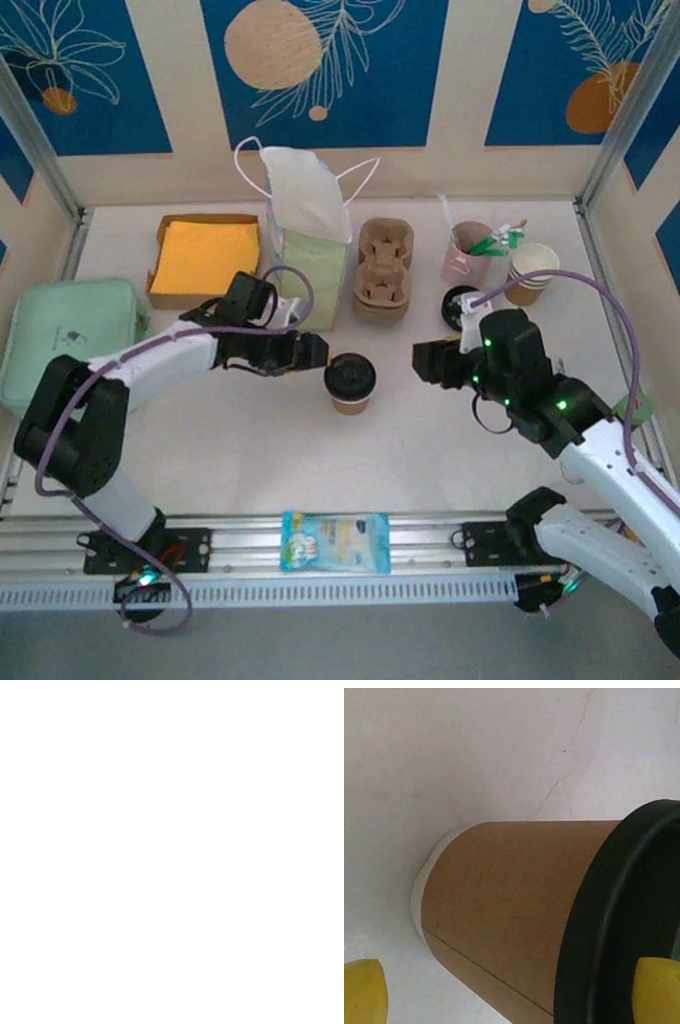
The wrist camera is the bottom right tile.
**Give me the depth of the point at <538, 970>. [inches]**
Approximately 4.8 in.

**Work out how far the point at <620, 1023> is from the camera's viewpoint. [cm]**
That's 10.7 cm.

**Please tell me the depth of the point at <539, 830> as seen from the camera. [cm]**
Depth: 15.3 cm.

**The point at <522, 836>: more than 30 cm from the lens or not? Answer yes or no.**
no

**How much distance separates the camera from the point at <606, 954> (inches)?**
I'd estimate 4.3 in.

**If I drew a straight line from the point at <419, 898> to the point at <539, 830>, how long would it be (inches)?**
The distance is about 2.3 in.

